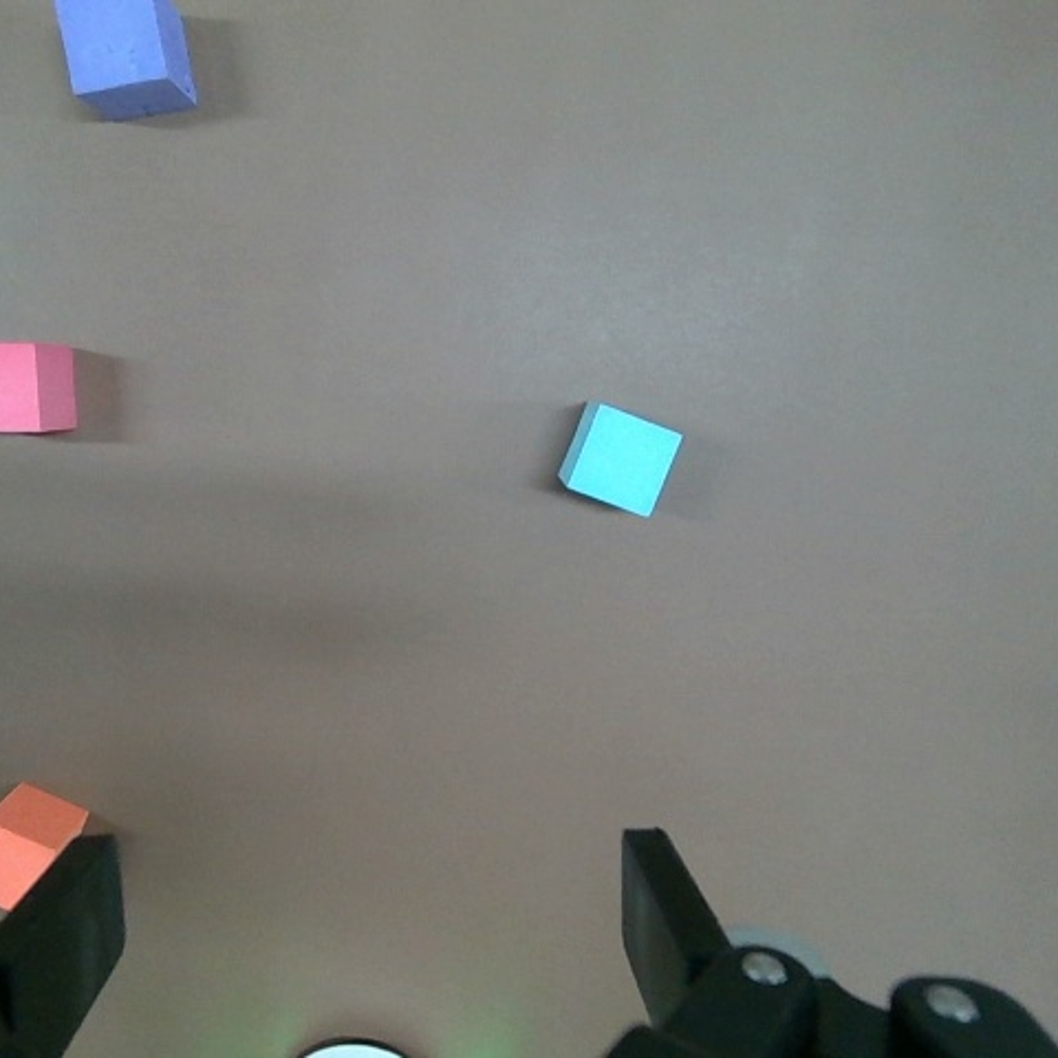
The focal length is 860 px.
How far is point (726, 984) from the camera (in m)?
0.103
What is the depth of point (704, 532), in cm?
62.3
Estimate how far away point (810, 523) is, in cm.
61.8
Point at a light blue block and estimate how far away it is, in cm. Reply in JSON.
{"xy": [618, 459], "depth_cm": 55.9}
